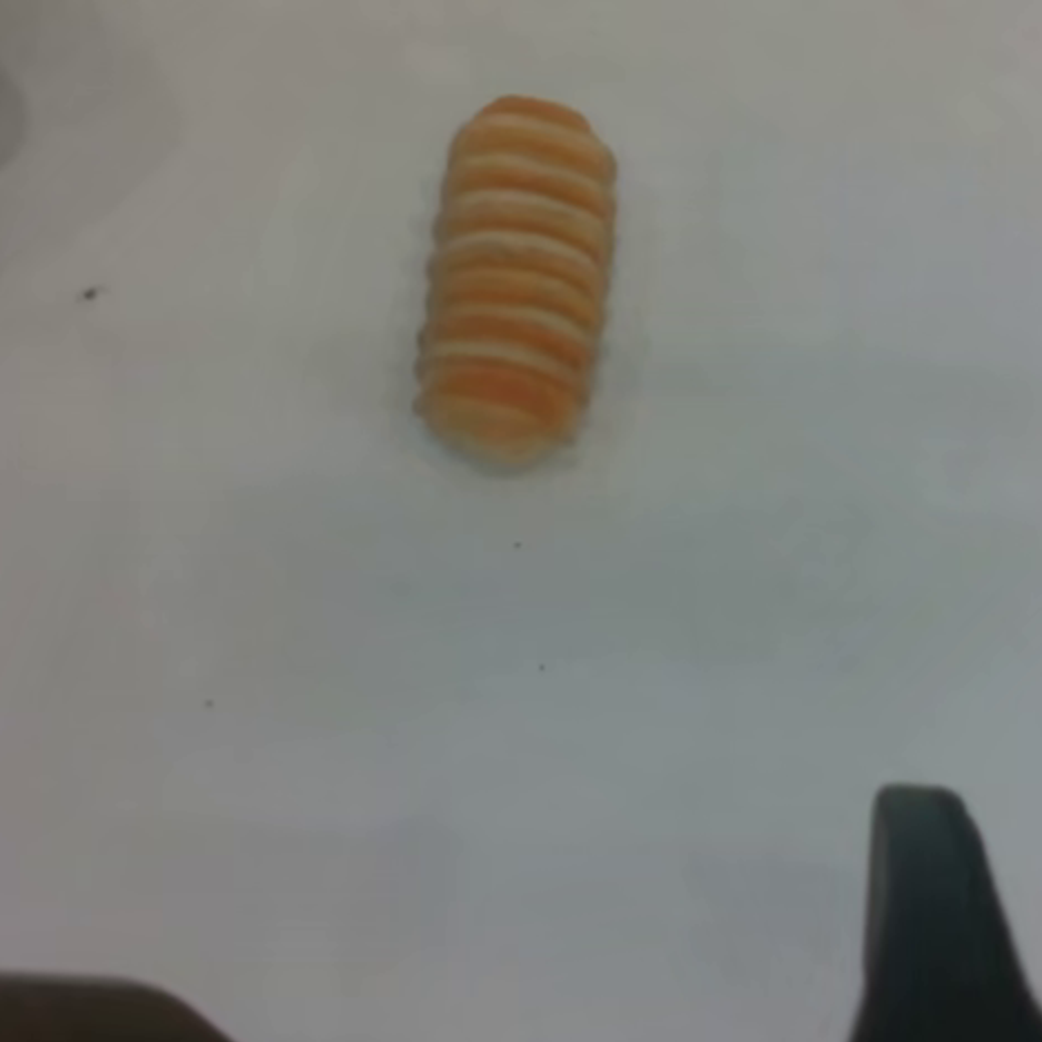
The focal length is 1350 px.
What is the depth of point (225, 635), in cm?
44.5
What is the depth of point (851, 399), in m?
0.49
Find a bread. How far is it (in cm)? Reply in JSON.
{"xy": [519, 266], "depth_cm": 46.2}
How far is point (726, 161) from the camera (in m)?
0.54
